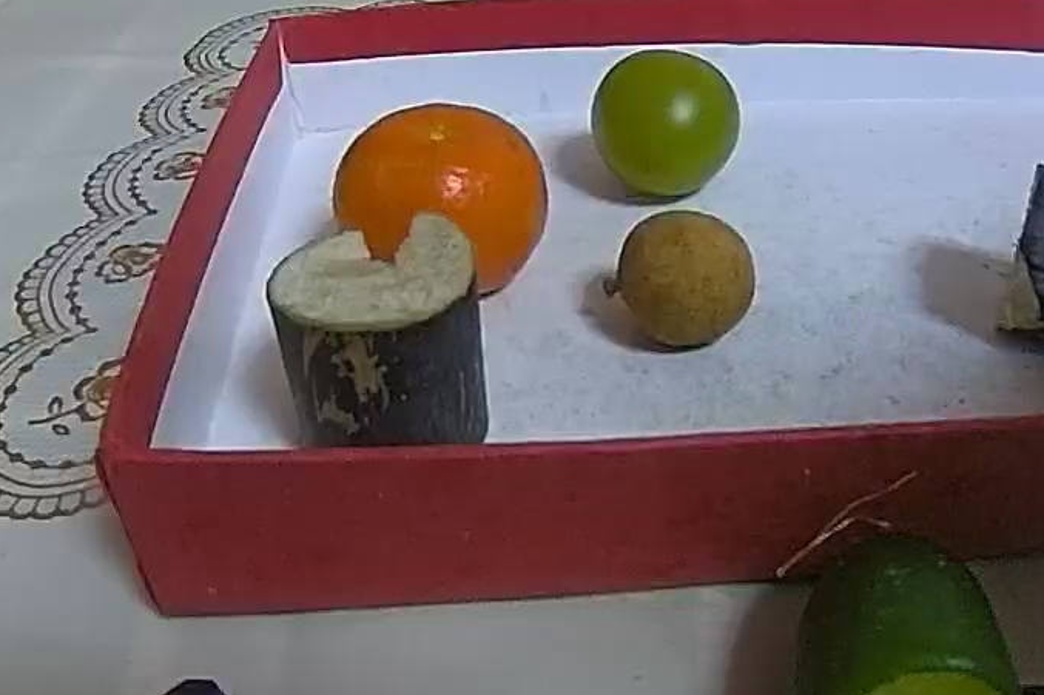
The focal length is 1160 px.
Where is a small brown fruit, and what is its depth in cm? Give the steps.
Position in the image: (680, 267)
Opposite edges: (646, 219), (725, 332)
Apparent span = sqrt((725 - 646)**2 + (332 - 219)**2) = 138 px
Actual span ~ 2.6 cm
Distance from the camera = focal length * actual span / apparent span = 1160 * 2.6 / 138 = 21.9 cm
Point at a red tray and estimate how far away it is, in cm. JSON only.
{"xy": [535, 518], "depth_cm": 15.7}
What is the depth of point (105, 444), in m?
0.147
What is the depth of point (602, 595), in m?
0.171
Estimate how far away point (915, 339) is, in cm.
22.5
